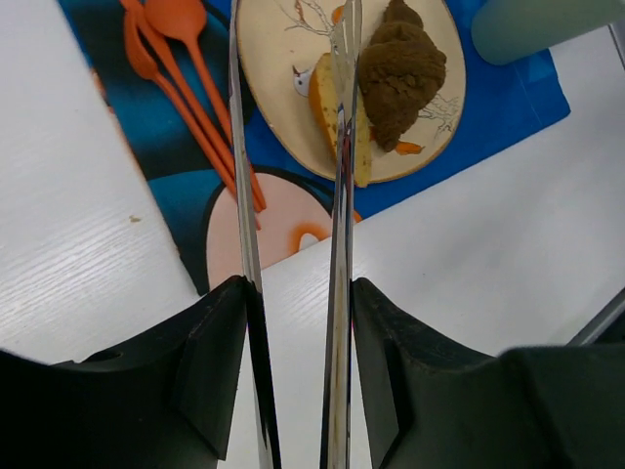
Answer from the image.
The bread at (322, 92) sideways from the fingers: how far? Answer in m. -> Looks like 0.012m to the right.
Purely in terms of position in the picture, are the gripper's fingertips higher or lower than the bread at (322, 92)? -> In the picture, the gripper's fingertips appear lower than the bread at (322, 92).
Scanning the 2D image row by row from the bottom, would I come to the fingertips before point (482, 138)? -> Yes.
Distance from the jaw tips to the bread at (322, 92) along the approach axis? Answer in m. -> 0.173m along the approach axis.
